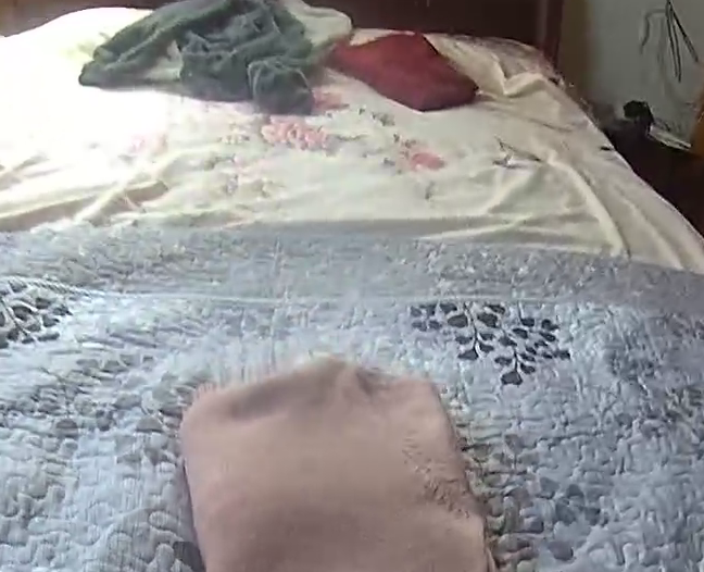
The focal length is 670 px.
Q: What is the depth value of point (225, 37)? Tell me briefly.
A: Maybe 1573mm.
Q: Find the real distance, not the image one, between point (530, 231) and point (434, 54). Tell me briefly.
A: Looks like 833mm.
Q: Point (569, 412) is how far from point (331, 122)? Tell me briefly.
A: 893mm or so.
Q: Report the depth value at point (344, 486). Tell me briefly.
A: Roughly 492mm.
